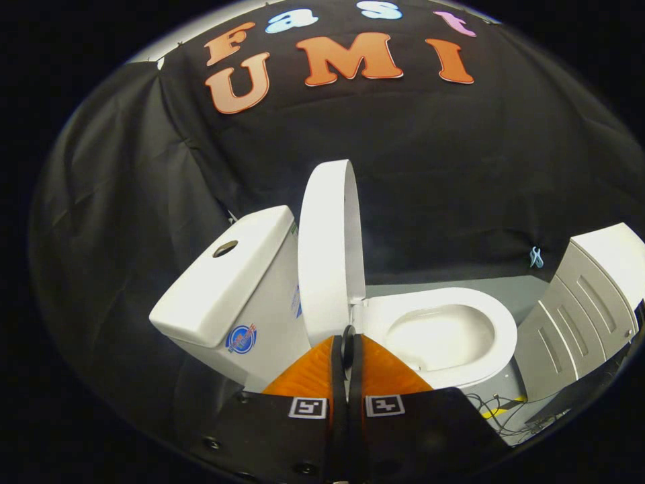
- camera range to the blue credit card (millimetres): Not found.
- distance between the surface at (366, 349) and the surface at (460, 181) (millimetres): 977
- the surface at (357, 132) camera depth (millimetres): 787
